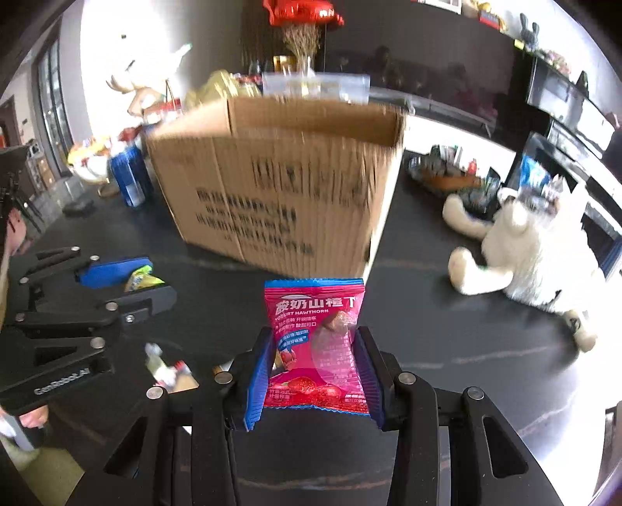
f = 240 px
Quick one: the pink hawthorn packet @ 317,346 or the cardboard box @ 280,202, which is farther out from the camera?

The cardboard box, I'd say.

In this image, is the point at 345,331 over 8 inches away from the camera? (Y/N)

N.

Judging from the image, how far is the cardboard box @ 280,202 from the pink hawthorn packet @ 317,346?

The distance is about 4 inches.

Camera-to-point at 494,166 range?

It's 40 inches away.

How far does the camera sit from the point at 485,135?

39 inches from the camera.

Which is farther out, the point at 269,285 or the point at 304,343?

The point at 269,285 is the more distant one.

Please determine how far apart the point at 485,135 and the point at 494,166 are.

About 8 inches, straight-line.

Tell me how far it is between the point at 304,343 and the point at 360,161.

About 4 inches.

